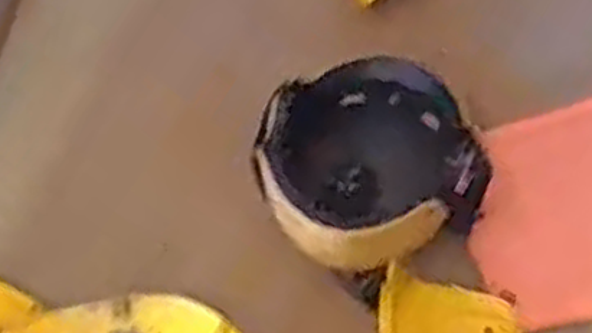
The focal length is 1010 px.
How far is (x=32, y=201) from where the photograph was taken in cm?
108.5

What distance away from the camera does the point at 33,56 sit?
1218 mm

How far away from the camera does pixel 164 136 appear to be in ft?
3.729

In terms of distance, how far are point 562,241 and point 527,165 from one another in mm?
95

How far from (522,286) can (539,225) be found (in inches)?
2.95

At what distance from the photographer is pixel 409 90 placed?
1.124 metres

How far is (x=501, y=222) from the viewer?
1133mm

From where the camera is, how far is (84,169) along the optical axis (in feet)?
3.617

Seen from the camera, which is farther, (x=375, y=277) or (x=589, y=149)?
(x=589, y=149)

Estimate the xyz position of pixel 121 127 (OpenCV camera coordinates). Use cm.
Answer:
(-19.5, -4.4, 112.1)

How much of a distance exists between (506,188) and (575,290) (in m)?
0.133

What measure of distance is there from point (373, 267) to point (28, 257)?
14.62 inches

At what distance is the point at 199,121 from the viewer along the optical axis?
3.807 feet

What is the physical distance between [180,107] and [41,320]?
0.283 metres

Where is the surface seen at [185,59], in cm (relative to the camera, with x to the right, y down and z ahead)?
(-12.9, -12.4, 116.6)

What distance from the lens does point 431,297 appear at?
103.1 centimetres

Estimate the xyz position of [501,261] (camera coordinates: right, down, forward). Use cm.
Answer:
(22.3, 10.3, 111.3)

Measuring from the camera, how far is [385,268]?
1.023 m
